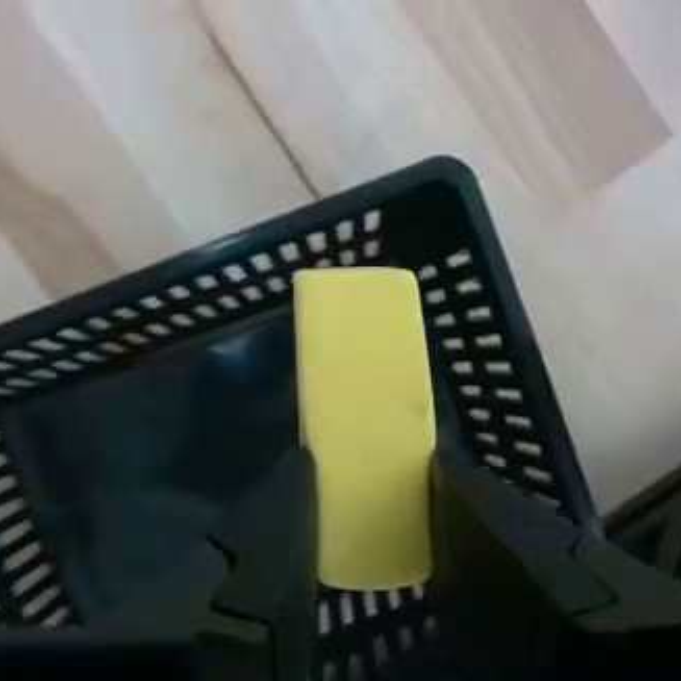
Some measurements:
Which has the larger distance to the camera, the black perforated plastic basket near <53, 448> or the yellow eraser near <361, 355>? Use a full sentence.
Comparing the yellow eraser near <361, 355> and the black perforated plastic basket near <53, 448>, the more distant object is the black perforated plastic basket.
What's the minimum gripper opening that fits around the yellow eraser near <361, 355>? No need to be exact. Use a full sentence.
To grasp the yellow eraser near <361, 355>, the gripper must open about 2cm.
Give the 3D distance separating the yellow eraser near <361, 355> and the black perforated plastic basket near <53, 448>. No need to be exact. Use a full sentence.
As the crow flies, the yellow eraser near <361, 355> to the black perforated plastic basket near <53, 448> is 13cm.
